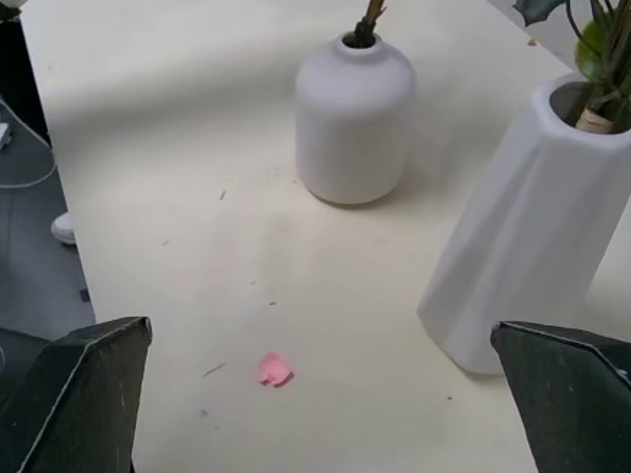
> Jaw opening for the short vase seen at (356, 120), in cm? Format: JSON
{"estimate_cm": 6.6}
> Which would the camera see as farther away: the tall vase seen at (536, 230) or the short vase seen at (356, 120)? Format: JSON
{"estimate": "short vase"}
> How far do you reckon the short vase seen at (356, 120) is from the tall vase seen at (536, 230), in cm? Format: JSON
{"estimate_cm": 12.7}
